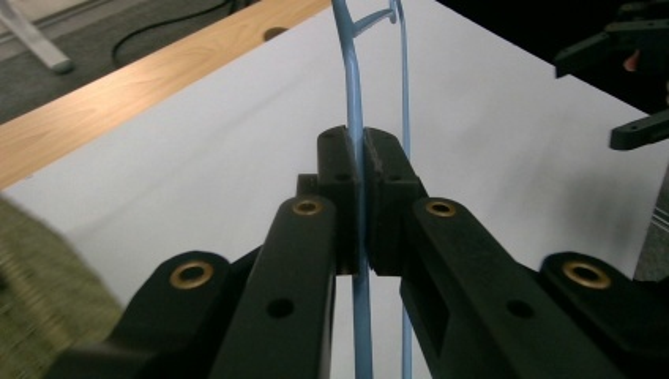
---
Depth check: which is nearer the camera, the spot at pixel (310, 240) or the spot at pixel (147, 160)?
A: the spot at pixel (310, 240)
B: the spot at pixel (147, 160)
A
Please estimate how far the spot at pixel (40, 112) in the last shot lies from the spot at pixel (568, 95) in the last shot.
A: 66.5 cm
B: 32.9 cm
A
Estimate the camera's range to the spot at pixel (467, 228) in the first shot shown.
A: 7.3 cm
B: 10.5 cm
A
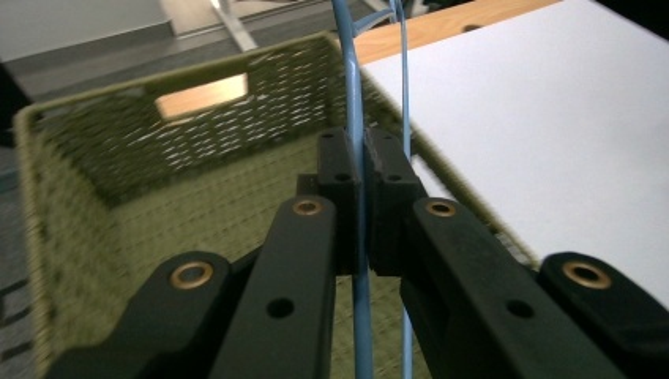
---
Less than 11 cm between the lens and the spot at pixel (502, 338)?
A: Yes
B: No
A
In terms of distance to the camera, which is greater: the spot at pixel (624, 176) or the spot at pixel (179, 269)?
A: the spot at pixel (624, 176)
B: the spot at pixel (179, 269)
A
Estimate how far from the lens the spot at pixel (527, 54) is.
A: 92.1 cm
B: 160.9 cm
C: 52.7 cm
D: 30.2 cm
C
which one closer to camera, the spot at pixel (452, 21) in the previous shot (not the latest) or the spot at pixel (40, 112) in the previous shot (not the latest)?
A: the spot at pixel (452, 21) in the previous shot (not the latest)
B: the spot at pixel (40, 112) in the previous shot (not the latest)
B
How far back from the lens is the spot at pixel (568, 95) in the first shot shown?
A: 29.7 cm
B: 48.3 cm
B
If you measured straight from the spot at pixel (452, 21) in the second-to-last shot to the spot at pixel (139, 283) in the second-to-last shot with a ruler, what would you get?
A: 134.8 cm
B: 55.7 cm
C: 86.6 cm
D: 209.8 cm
B
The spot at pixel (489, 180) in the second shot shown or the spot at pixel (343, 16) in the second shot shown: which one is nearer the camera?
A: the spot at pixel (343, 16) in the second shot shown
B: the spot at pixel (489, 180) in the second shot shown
A
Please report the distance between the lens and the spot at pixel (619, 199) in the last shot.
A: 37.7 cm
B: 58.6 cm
A
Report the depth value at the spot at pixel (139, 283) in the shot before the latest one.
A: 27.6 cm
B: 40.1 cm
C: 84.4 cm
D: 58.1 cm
A
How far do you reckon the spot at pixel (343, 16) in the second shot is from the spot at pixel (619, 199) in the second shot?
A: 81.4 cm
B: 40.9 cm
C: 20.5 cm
B
